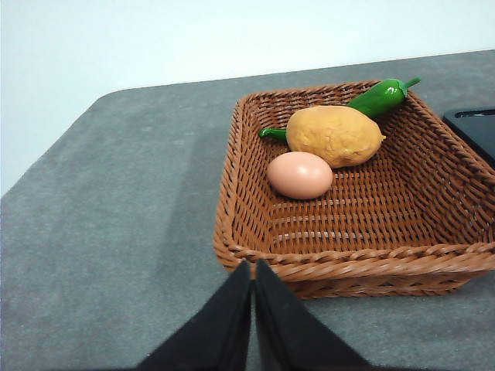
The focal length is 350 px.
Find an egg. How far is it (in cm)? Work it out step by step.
Location: (299, 174)
Endpoints: (267, 175), (332, 175)
Span in pixels = 332 - 267 = 65 px
True span ≈ 5.9 cm
Depth = focal length * true span / span in pixels = 350 * 5.9 / 65 = 31.8 cm
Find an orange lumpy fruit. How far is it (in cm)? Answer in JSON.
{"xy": [335, 134], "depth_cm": 32.8}
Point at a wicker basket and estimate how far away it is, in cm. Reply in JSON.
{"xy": [347, 259], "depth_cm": 19.4}
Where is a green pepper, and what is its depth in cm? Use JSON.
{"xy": [378, 95], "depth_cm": 37.3}
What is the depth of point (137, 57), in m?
0.668
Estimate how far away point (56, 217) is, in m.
0.358
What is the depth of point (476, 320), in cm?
22.3
